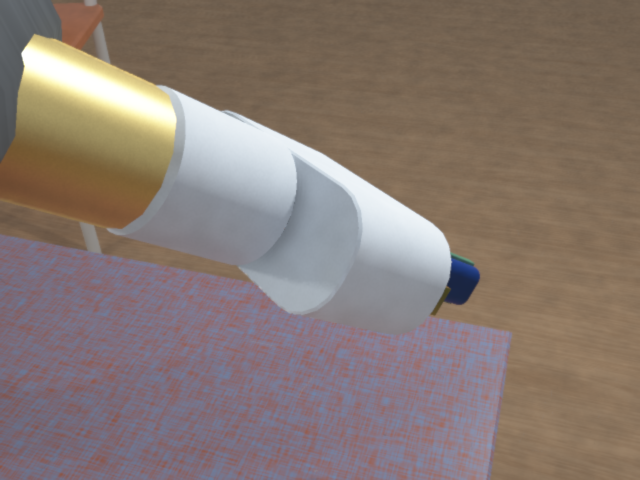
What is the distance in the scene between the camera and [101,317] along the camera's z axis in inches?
20.23

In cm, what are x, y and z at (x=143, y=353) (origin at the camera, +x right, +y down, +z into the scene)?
(-12.3, 7.9, 48.2)

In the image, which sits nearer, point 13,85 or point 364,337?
point 13,85

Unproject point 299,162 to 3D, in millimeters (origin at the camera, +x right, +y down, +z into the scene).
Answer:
(-8, -29, 258)

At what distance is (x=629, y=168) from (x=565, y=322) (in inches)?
26.34

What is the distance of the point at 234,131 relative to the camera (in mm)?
236

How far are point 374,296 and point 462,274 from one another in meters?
0.104

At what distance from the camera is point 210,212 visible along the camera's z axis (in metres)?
0.228

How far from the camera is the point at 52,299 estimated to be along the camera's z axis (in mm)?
532

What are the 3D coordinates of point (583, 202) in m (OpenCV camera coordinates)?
(0.653, -0.093, 1.711)

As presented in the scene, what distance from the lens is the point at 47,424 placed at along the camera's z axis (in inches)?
17.13

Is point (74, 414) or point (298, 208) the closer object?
point (298, 208)

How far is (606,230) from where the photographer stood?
1.614 metres

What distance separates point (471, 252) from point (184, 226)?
139.3 centimetres

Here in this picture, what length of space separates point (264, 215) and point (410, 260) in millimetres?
55

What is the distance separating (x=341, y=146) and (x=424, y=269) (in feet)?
5.730

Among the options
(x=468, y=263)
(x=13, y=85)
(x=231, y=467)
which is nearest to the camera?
(x=13, y=85)

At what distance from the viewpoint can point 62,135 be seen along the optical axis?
0.619ft

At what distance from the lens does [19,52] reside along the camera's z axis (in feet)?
0.590

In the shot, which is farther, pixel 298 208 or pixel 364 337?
pixel 364 337

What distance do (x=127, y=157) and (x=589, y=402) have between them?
117.9 centimetres

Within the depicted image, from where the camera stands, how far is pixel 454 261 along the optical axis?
33.3 centimetres

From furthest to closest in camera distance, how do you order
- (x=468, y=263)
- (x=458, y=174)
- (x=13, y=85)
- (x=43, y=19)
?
(x=458, y=174) → (x=468, y=263) → (x=43, y=19) → (x=13, y=85)
